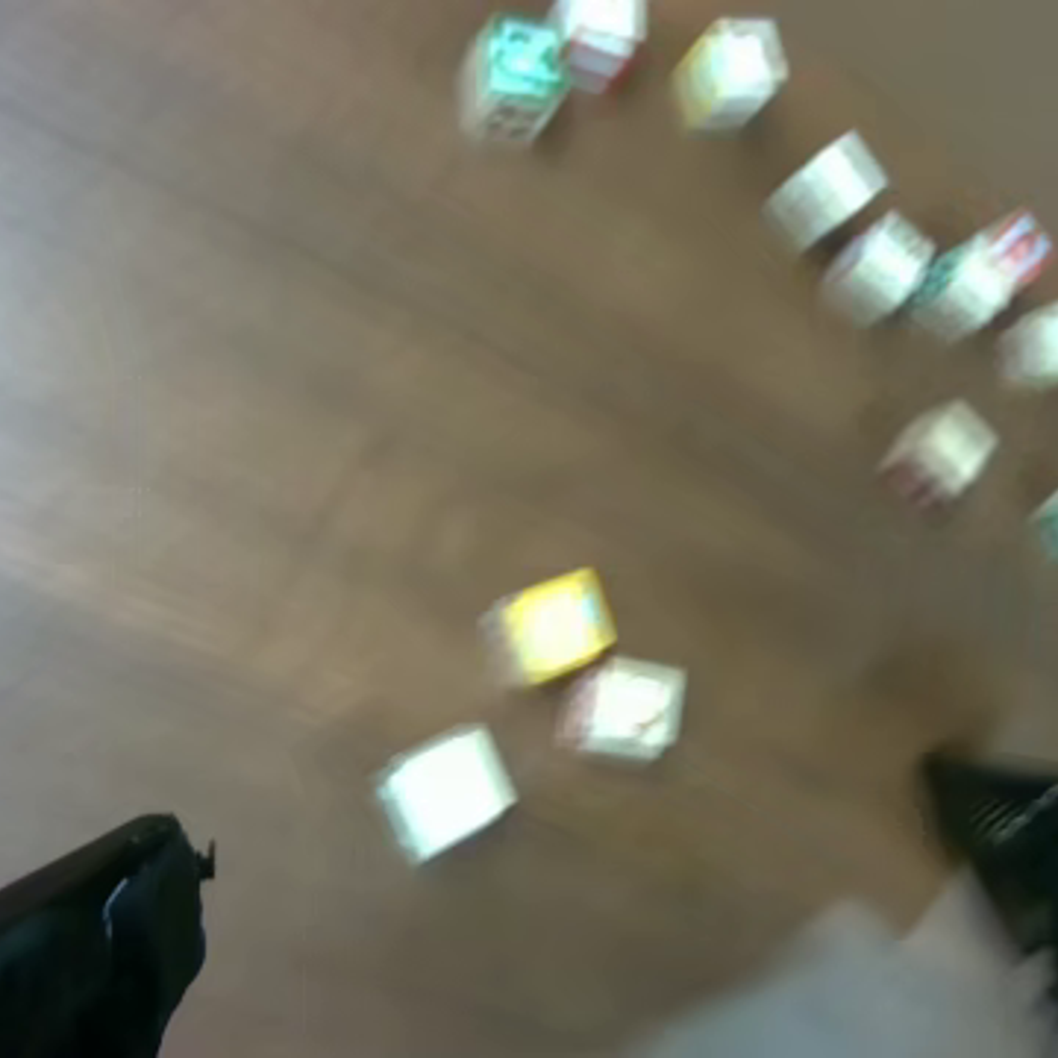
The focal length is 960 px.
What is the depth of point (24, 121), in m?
0.317
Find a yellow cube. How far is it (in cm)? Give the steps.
Pixel: (551, 621)
Opposite edges: (536, 585), (568, 670)
Apparent span = √((568 − 536)² + (670 − 585)²) = 91 px
Real span ≈ 3.2 cm
Depth = focal length × real span / apparent span = 960 × 3.2 / 91 = 33.8 cm
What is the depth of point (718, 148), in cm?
44.3
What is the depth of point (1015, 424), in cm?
50.0
